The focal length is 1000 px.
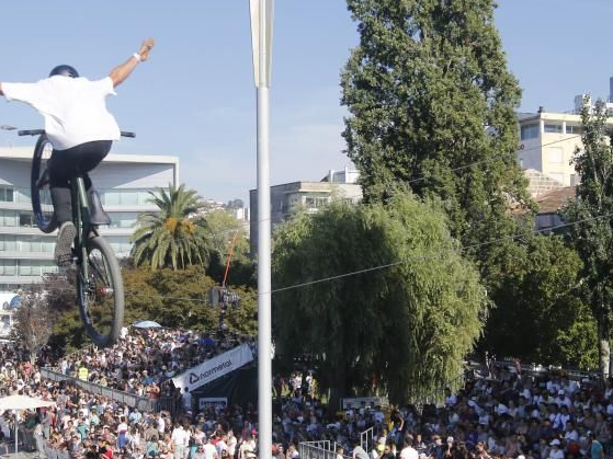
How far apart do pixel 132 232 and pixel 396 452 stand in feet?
132

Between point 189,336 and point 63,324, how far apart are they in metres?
6.81

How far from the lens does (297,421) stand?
2694 cm

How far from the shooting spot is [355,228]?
3125cm

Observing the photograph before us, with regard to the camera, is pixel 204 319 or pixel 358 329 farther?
pixel 204 319

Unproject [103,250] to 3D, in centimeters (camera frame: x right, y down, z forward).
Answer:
(-241, 25, 1187)

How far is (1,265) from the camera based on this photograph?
30516 mm

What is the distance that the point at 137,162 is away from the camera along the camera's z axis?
16.7 m

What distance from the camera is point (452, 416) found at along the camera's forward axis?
24.1 m

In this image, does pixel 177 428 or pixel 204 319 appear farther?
pixel 204 319

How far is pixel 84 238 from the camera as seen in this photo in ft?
39.0

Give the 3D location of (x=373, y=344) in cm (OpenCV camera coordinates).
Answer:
(202, 349, 3036)

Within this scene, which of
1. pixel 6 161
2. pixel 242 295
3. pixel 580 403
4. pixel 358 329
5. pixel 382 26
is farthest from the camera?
pixel 242 295

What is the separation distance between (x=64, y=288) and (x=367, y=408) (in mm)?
23618

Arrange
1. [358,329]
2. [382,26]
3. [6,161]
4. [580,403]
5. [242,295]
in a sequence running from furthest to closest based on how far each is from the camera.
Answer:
[242,295] > [382,26] > [358,329] > [580,403] > [6,161]

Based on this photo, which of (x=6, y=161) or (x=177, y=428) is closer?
(x=6, y=161)

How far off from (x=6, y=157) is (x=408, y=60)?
2130 cm

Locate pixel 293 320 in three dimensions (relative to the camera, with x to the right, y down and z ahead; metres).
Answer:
(-0.41, 2.82, 31.03)

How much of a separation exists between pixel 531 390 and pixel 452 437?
4335mm

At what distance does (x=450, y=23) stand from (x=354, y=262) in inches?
430

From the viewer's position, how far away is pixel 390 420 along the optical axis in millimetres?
25098

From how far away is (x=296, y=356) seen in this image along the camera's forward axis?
104ft

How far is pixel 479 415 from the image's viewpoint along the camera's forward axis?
23804mm
